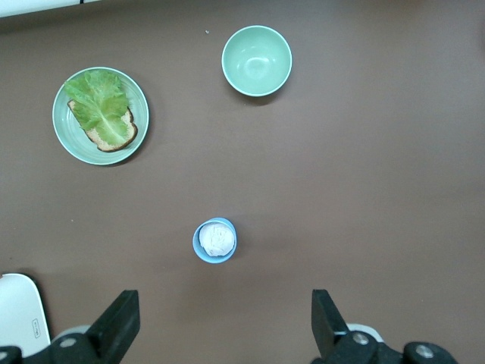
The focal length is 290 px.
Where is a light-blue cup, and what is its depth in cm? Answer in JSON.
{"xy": [199, 250], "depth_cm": 54.0}
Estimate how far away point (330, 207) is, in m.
0.621
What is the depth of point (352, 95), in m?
0.609
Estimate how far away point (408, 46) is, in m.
0.602
